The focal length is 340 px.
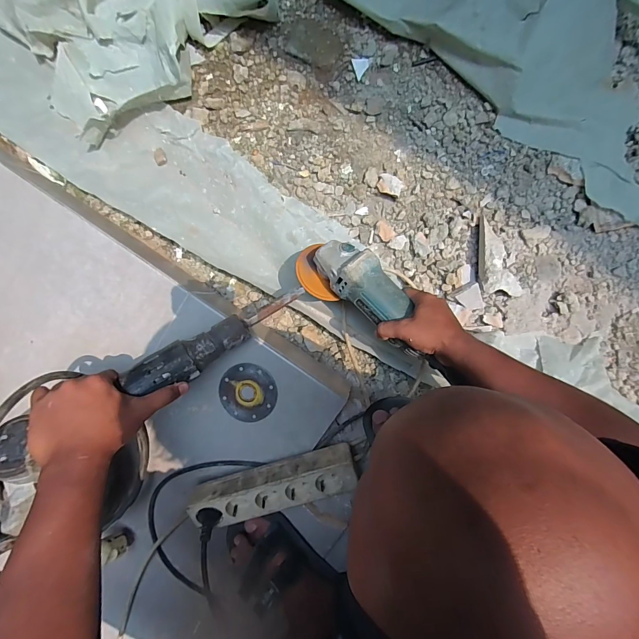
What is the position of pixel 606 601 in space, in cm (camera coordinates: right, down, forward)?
(9.0, 8.8, 10.6)

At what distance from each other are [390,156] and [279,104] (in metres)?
0.24

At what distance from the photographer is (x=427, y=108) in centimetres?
62.9

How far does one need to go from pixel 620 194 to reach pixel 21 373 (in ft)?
3.50

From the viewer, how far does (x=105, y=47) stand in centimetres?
65.7

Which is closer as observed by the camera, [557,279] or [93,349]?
[93,349]

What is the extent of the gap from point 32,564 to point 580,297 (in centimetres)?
80.2

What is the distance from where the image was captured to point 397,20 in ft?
1.95

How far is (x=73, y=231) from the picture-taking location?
534 mm

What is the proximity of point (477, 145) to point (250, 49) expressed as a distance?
18.27 inches

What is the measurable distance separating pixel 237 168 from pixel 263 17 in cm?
26.3

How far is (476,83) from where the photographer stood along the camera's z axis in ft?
2.00

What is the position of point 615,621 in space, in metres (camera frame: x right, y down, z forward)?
(0.093, 0.095, 0.106)

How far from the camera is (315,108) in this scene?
65.1 cm

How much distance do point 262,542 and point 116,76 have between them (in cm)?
88.4

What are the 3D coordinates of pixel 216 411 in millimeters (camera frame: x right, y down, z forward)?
(-159, 143, 528)

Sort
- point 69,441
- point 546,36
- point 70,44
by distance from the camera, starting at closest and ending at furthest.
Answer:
point 69,441
point 546,36
point 70,44

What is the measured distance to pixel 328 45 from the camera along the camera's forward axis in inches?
25.36

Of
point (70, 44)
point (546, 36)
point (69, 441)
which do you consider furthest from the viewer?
point (70, 44)

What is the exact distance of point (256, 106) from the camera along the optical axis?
667mm

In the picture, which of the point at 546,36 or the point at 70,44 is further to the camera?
the point at 70,44

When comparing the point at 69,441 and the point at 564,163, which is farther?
the point at 564,163

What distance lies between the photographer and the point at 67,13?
2.239 feet
